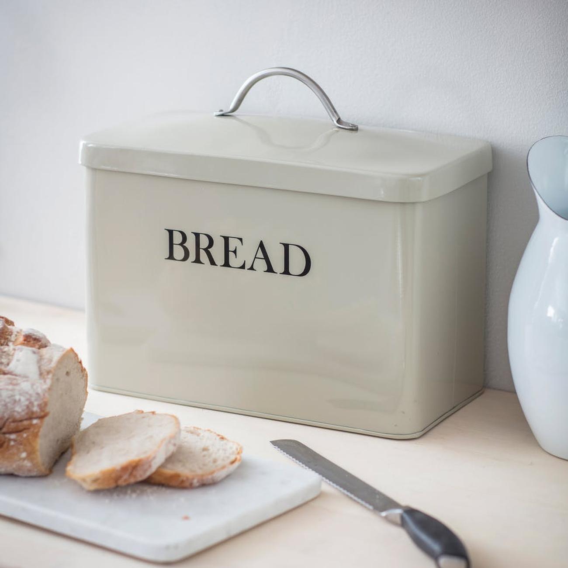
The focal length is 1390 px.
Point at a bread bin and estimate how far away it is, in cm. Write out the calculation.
Pixel: (287, 266)
Edges: (88, 235), (483, 297)
Apparent size = √((483 - 88)² + (297 - 235)²) = 400 px
Real size ≈ 34.7 cm
Depth = focal length · real size / apparent size = 1390 · 34.7 / 400 = 120.6 cm
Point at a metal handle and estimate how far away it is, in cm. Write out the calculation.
Pixel: (295, 76)
Edges: (242, 85), (358, 127)
Apparent size = √((358 - 242)² + (127 - 85)²) = 123 px
Real size ≈ 11.2 cm
Depth = focal length · real size / apparent size = 1390 · 11.2 / 123 = 126.6 cm
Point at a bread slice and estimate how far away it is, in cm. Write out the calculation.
Pixel: (122, 448)
Edges: (65, 472), (179, 426)
Apparent size = √((179 - 65)² + (472 - 426)²) = 123 px
Real size ≈ 9.6 cm
Depth = focal length · real size / apparent size = 1390 · 9.6 / 123 = 108.5 cm
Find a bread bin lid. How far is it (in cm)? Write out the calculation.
Pixel: (289, 155)
Edges: (82, 141), (488, 167)
Apparent size = √((488 - 82)² + (167 - 141)²) = 407 px
Real size ≈ 35.1 cm
Depth = focal length · real size / apparent size = 1390 · 35.1 / 407 = 119.9 cm
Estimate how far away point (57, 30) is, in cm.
149.5
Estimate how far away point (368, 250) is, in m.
1.155
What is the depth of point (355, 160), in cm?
116.2
